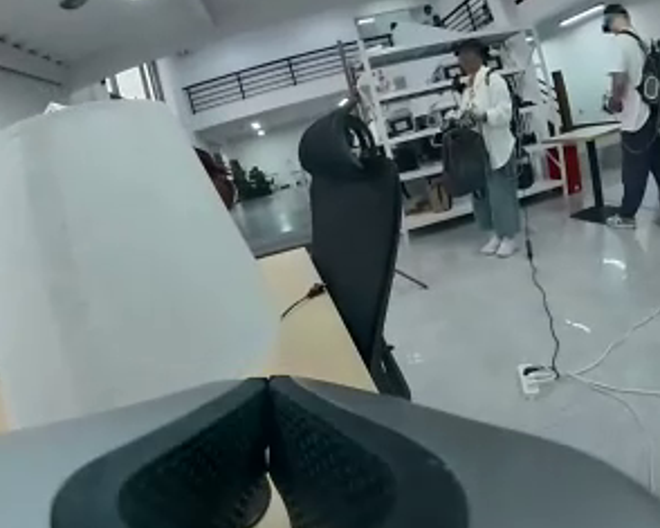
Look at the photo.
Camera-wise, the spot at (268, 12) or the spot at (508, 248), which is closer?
the spot at (508, 248)
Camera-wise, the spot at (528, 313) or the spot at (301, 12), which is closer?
the spot at (528, 313)
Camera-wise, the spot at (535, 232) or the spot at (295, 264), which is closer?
the spot at (295, 264)
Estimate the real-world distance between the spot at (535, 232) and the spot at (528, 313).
~1.31 m
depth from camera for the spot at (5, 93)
~2.10 m
